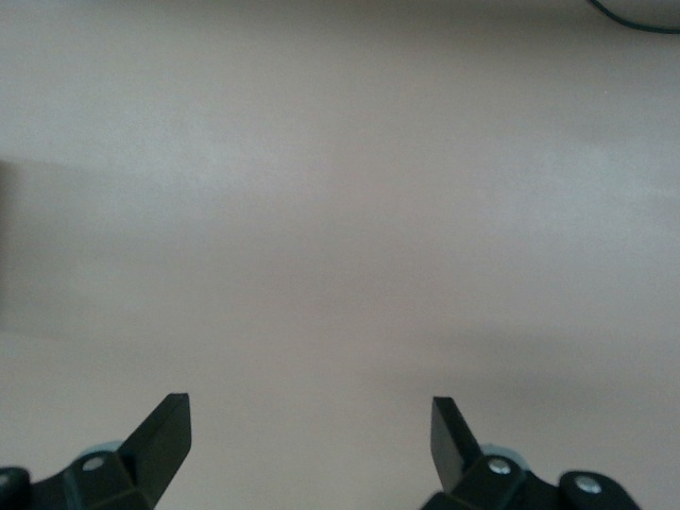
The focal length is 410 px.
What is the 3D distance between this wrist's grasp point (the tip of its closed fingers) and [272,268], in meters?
0.431

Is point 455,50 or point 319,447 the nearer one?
point 455,50

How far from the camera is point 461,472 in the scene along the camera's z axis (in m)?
0.114

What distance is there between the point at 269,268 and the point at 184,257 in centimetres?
12.2

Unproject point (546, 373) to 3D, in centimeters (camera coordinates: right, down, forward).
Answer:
(29.2, 16.7, 58.5)

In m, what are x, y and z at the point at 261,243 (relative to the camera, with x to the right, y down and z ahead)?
(-0.114, -0.018, 0.581)

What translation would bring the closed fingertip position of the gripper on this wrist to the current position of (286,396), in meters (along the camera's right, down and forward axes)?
(-0.071, 0.144, 0.431)

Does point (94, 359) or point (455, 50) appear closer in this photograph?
point (455, 50)

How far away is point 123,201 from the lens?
22.85 inches

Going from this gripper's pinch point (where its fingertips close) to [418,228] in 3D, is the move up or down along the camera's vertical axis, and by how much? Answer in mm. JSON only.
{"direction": "up", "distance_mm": 99}

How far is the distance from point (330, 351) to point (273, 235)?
0.604 ft

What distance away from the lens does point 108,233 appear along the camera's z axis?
58.4cm

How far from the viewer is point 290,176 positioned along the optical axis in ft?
1.884

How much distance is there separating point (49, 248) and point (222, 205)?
10.28 inches

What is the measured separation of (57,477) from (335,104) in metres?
0.536

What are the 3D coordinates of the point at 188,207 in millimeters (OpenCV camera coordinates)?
(-218, -69, 579)

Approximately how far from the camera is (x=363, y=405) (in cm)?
59.3

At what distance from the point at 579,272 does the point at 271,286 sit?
43.6 centimetres

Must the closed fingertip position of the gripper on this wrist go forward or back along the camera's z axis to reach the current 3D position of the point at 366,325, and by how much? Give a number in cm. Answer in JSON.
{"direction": "forward", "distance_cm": 42.3}

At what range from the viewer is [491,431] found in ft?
1.938

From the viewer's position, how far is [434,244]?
1.896 feet

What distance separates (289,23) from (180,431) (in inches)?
22.28

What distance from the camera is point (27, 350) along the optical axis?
23.50 inches

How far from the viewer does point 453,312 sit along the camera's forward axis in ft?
1.913
